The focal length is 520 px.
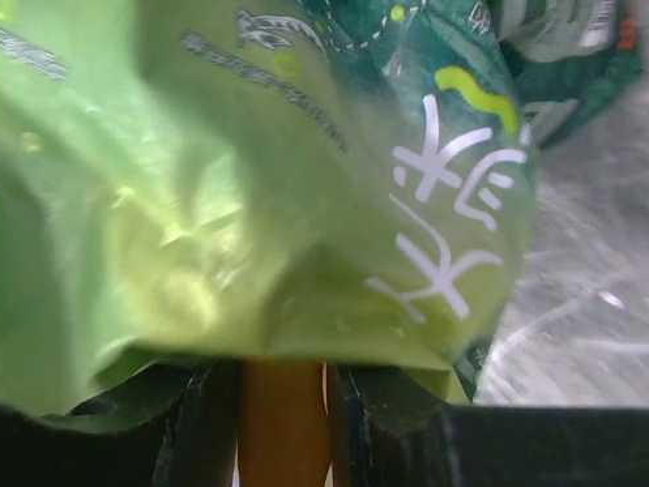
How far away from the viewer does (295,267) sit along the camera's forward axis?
3.69 inches

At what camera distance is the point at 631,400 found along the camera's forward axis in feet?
0.809

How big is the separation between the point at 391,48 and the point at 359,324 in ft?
0.199

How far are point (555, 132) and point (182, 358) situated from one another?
0.153 m

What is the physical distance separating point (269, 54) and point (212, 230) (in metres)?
0.037

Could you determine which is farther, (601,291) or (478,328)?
(601,291)

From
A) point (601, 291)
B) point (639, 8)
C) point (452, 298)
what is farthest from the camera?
point (601, 291)

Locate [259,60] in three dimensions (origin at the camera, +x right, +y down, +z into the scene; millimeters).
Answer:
(-13, -35, 98)

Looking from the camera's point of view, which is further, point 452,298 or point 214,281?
point 452,298

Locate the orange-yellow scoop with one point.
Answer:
(282, 466)

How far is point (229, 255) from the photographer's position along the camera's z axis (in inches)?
3.52

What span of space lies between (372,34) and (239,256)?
0.061 m

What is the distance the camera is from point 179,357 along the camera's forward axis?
0.095 metres

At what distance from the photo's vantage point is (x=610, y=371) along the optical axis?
247 mm

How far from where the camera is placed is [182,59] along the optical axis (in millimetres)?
93

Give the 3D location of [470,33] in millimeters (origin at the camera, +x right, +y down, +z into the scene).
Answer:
(32, -45, 112)

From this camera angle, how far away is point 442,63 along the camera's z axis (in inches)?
4.41

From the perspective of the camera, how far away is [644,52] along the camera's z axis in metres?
0.180
